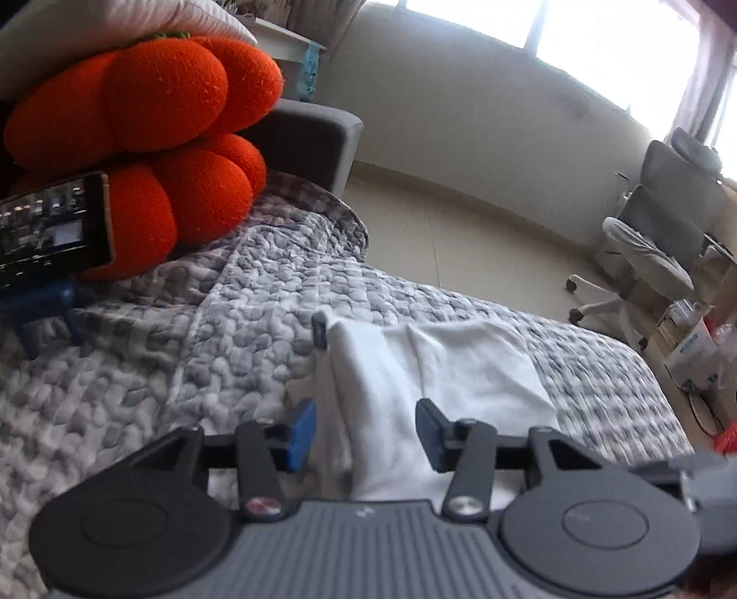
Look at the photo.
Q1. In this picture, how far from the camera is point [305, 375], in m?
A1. Around 0.240m.

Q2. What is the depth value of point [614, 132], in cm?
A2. 144.1cm or so.

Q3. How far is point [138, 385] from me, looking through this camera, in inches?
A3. Looks like 8.2in.

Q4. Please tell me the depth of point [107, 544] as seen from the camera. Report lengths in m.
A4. 0.040m or so.

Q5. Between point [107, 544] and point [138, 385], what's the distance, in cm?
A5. Looks like 20.5cm.

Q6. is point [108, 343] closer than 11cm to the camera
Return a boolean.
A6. false

